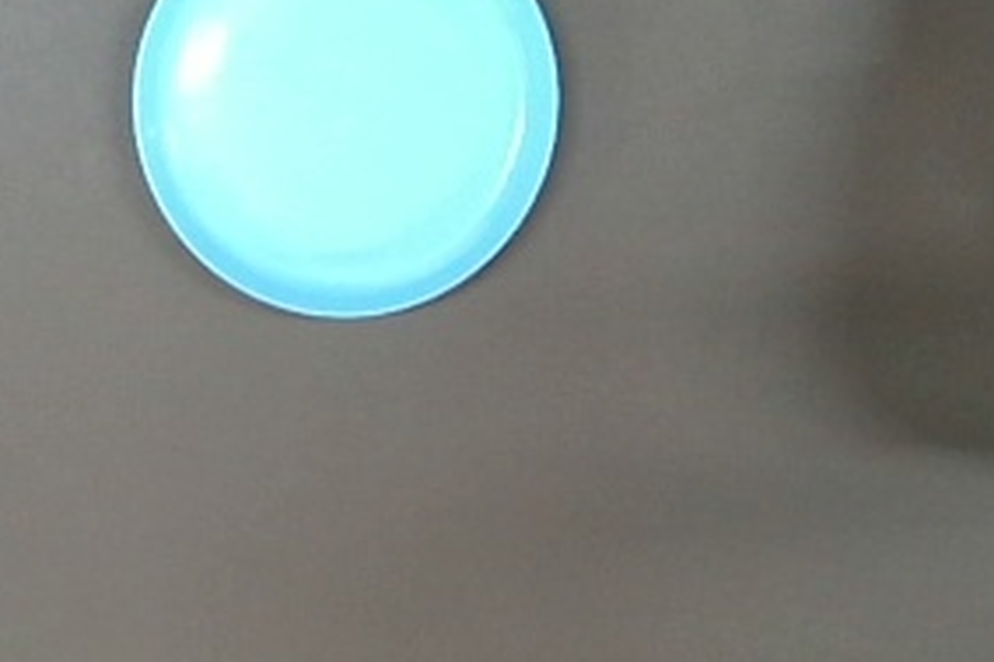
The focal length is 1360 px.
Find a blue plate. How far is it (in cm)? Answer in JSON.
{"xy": [348, 82], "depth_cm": 59.9}
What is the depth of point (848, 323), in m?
0.622
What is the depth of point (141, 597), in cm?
65.9
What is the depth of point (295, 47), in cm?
59.6
